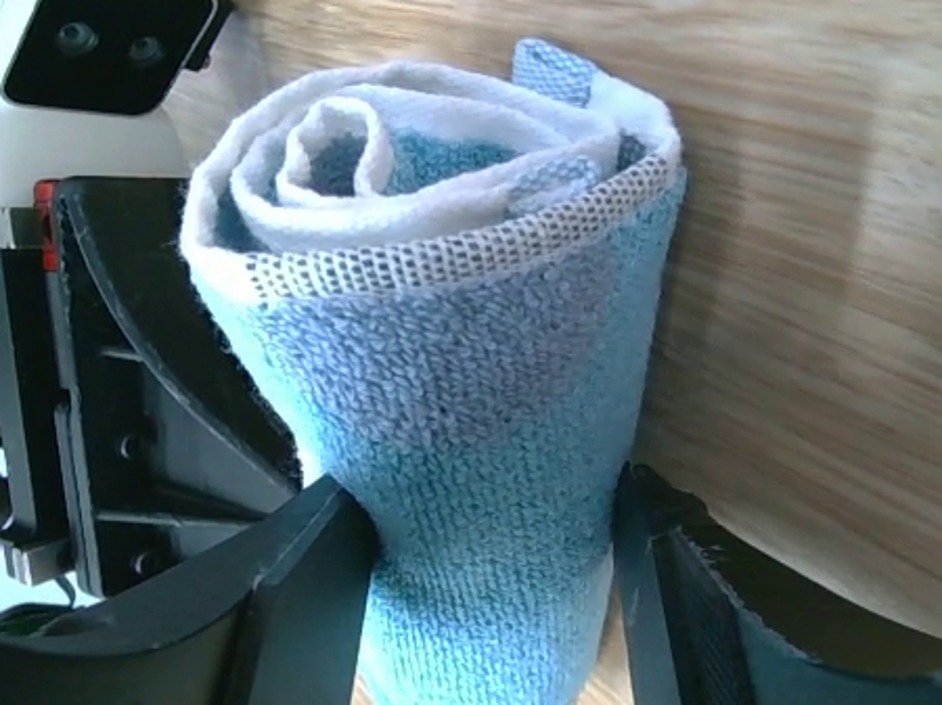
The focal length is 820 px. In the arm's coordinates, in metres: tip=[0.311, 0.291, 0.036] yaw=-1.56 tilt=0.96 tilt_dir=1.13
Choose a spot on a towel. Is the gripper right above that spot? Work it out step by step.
Towel: at (423, 245)
Spot straight below the gripper: (589, 441)
Error right in the image ≈ 0.023 m (measured in the arm's xy plane; from this camera angle, the point appears left of the landing spot)
Error up in the image ≈ 0.058 m
Image right, in the arm's axes = (cos(yaw), sin(yaw)) = (cos(-1.56), sin(-1.56)) = (0.011, -1.000)
Image up, in the arm's axes = (-sin(yaw), cos(yaw)) = (1.000, 0.011)
Move = error right × image right + error up × image up = 0.023 × (0.011, -1.000) + 0.058 × (1.000, 0.011) = (0.058, -0.022) m
Target = tip + move = (0.311, 0.291) + (0.058, -0.022) = (0.369, 0.269) m
Distance to move = √(0.058² + (-0.022)²) = 0.062 m
Lined up (within 0.02 m)? 0.062 ≥ 0.02, so no
